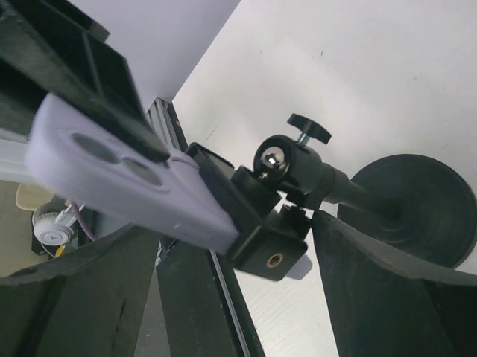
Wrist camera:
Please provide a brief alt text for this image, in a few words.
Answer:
Black mount with round base on white surface
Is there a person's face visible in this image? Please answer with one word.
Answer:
No
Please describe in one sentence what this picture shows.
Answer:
The picture shows a close view of a black mount with a thumbscrew and a round base against a white surface, with a pale bar and dark gripper parts in the foreground.
What is the depth gap between the gripper fingertips and the point at (285,160), along the approach direction only? Measure in metres.
Answer:
0.016 metres
how far left-right is the point at (285,160) relative to the hand
Measure in metres.
Answer:
0.024 metres to the right
